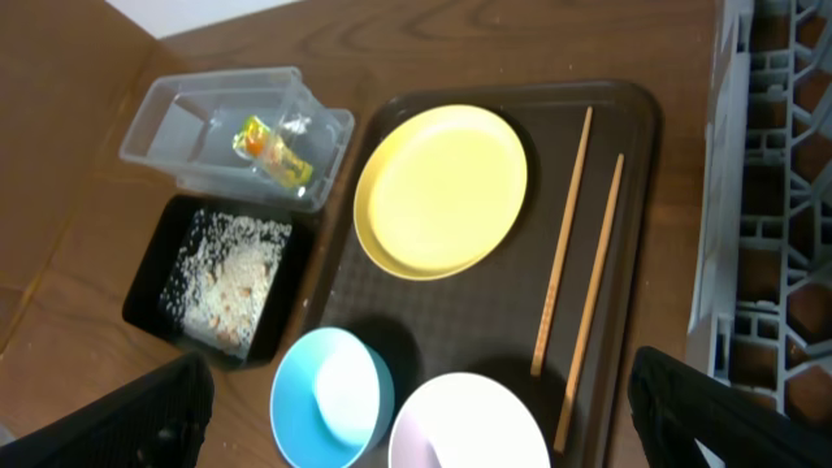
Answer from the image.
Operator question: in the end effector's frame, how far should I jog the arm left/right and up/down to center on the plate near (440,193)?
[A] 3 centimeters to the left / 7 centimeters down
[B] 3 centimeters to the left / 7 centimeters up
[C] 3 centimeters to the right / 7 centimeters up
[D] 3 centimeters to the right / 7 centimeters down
[D] 3 centimeters to the right / 7 centimeters down

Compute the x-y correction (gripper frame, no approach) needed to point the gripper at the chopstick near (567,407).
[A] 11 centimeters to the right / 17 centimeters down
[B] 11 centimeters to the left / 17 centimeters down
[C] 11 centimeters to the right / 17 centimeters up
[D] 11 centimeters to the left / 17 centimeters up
[A] 11 centimeters to the right / 17 centimeters down

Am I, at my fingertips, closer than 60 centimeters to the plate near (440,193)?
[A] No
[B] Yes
[B] Yes

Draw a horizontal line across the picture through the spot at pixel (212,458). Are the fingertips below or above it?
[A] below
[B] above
[B] above

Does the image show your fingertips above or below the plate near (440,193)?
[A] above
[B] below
[B] below

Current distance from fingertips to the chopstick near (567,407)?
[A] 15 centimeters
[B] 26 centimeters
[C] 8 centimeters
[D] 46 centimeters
[B] 26 centimeters

